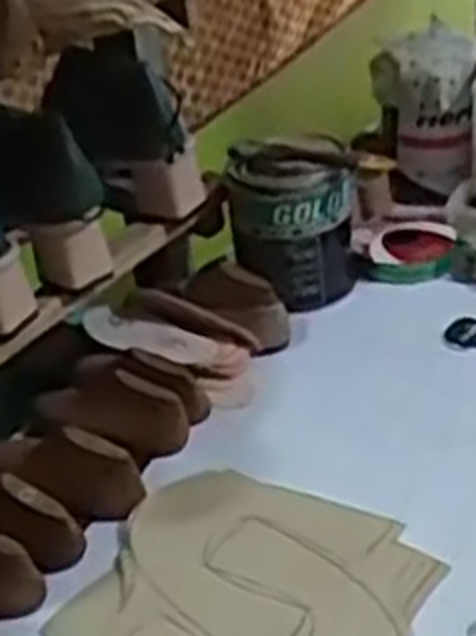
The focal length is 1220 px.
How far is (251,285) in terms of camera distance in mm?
1042

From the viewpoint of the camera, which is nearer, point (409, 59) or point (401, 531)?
point (401, 531)

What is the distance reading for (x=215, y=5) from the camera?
1646mm

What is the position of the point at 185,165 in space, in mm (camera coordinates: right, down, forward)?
(-44, -127, 1028)

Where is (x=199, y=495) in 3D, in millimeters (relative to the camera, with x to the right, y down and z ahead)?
(-30, 135, 925)

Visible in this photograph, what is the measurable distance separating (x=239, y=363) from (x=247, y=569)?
25.3cm

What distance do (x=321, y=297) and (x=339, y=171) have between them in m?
0.131

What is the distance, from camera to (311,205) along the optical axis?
3.455 feet

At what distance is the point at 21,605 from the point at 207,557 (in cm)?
13.1

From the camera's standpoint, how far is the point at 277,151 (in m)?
1.085

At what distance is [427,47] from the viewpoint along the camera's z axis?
1212 mm

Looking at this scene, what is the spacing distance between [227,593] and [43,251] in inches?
12.56

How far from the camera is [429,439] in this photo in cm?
94.4

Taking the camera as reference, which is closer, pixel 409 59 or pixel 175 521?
pixel 175 521

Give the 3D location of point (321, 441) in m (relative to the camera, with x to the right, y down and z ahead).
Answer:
(0.066, 0.097, 0.957)

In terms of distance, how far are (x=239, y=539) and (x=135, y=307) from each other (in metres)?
0.312

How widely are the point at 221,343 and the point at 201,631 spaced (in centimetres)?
32.1

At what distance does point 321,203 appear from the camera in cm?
105.4

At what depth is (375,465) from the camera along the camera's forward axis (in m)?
0.922

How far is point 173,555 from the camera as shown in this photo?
0.857 m
